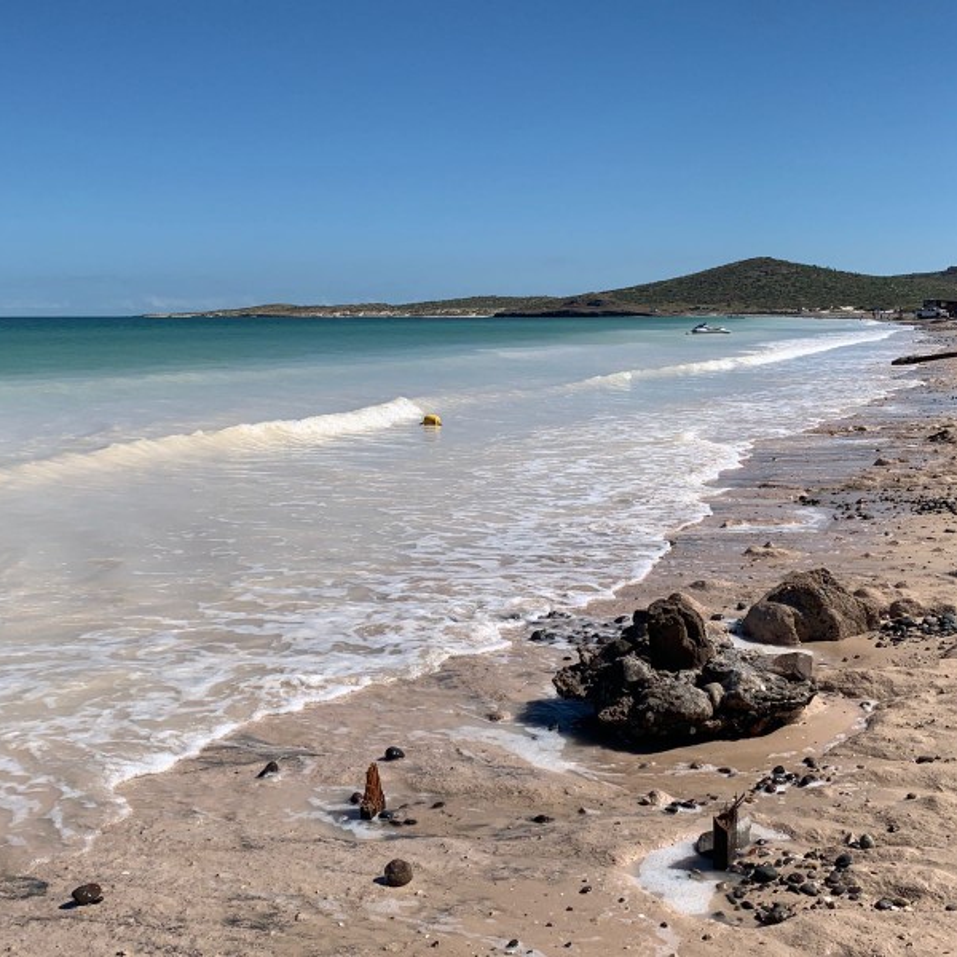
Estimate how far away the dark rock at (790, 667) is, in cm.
566.8
